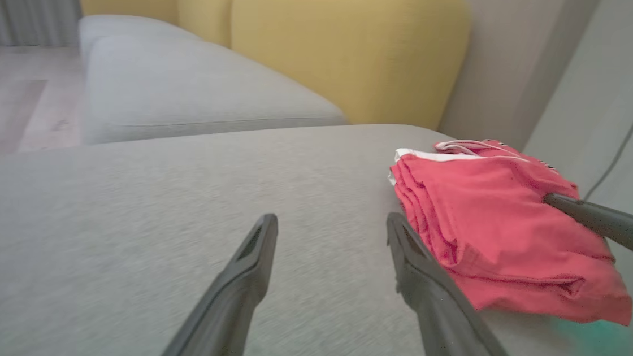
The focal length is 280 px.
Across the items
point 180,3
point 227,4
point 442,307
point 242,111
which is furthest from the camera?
point 180,3

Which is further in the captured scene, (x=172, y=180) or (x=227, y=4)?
(x=227, y=4)

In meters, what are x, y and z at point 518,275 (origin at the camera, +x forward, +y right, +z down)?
(0.173, 0.137, 0.066)

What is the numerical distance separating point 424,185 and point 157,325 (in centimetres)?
20.8

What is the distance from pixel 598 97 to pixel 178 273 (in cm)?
111.1

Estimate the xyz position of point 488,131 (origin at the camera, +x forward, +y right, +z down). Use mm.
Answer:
(792, 505, -136)

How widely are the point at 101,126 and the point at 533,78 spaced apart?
0.973m

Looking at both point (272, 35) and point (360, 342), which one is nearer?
point (360, 342)

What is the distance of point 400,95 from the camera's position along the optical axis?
0.723m

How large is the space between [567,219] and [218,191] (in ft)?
0.937

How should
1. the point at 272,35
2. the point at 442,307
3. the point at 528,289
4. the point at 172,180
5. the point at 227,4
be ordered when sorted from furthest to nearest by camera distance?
the point at 227,4 → the point at 272,35 → the point at 172,180 → the point at 528,289 → the point at 442,307

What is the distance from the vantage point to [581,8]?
666mm

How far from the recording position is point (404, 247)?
8.5 cm

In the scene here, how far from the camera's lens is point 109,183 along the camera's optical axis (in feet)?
0.768

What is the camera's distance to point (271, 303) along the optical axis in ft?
0.511

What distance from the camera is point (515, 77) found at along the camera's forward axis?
71.3 cm

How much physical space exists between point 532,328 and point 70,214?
0.337 m

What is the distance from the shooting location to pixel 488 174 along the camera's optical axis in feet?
0.807

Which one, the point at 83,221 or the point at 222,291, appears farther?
the point at 83,221

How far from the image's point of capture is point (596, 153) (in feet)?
2.502

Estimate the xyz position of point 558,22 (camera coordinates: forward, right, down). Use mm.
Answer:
(634, 579, -376)

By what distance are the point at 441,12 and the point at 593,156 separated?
2.088ft

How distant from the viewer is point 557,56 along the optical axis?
0.722 m
